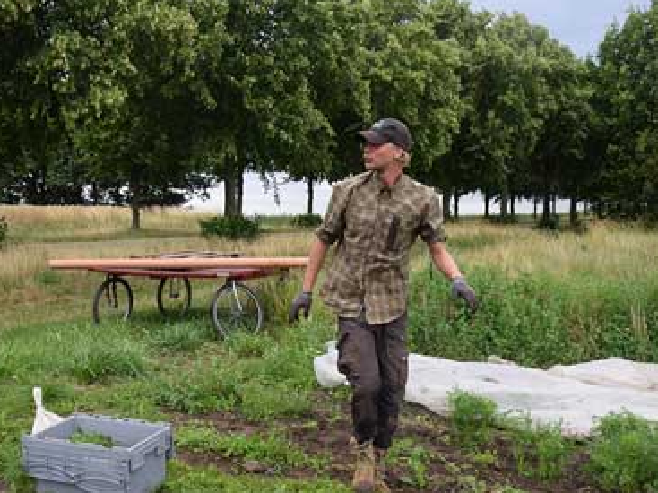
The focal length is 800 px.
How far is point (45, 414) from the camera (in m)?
4.45
